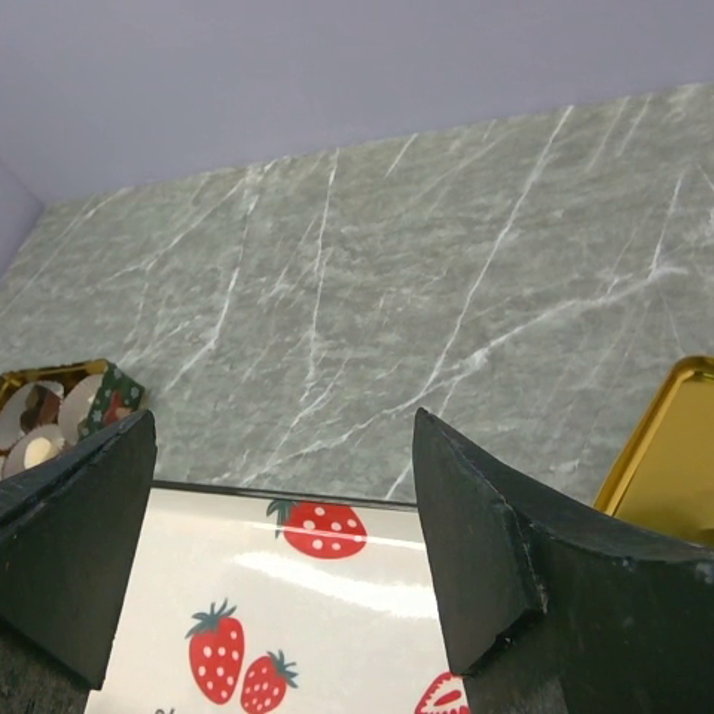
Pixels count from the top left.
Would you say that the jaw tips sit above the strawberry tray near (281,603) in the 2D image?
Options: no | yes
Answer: yes
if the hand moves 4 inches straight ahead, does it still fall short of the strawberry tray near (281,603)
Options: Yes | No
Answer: No
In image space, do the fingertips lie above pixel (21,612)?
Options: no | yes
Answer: yes
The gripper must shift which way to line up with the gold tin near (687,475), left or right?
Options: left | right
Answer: right
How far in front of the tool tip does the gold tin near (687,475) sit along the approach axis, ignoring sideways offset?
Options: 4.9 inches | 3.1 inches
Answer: 3.1 inches
